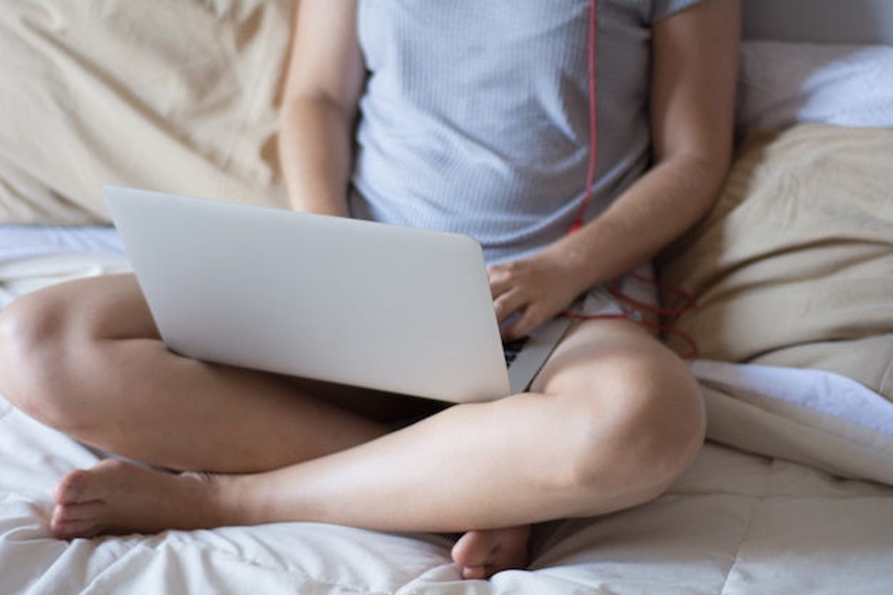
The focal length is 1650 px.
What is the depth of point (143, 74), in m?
1.81
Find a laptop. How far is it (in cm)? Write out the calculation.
Position in the image: (323, 298)
Endpoints: (121, 238), (545, 354)
Size in the image = √((545 - 121)² + (354 - 238)²) = 440 px
Actual size ≈ 36.0 cm
Depth = focal length · actual size / size in the image = 1650 · 36.0 / 440 = 135.0 cm
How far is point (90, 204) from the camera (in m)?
1.82
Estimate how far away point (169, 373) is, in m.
1.49
